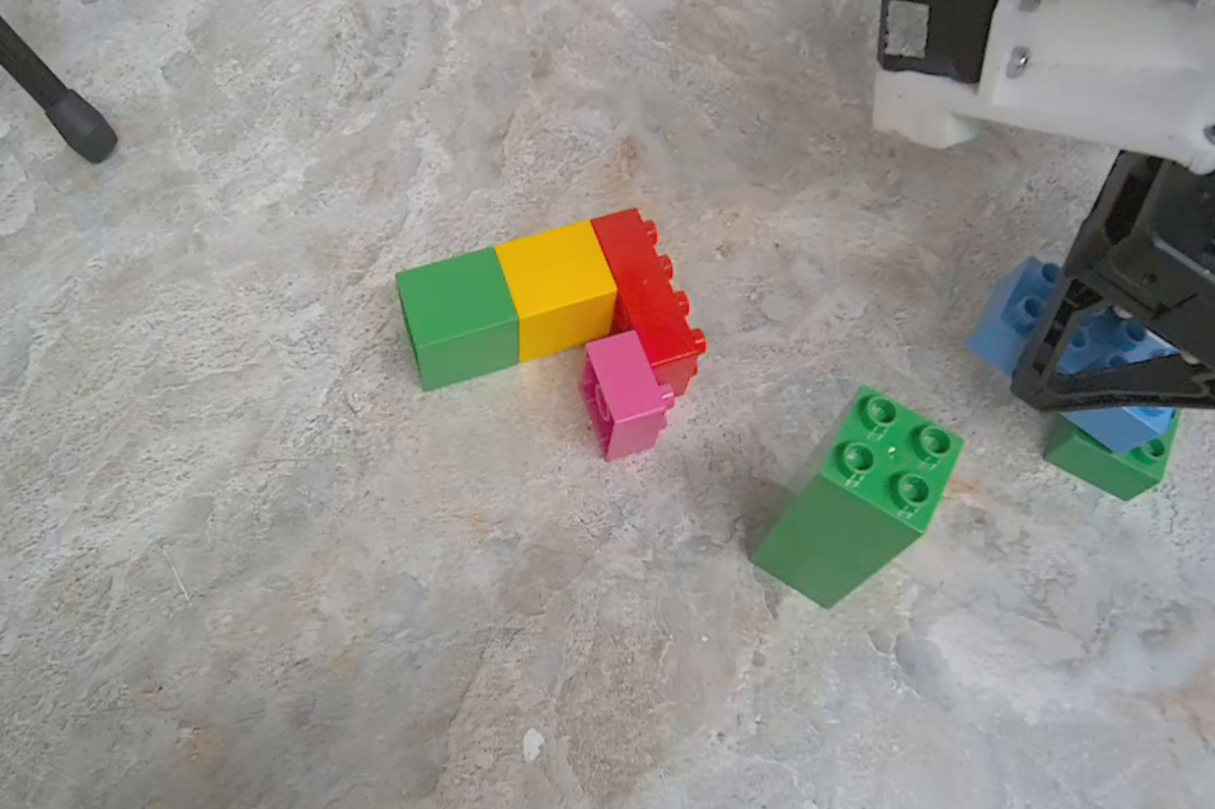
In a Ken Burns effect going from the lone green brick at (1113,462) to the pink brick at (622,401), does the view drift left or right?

Left.

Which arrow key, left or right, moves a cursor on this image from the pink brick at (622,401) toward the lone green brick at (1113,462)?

Right.

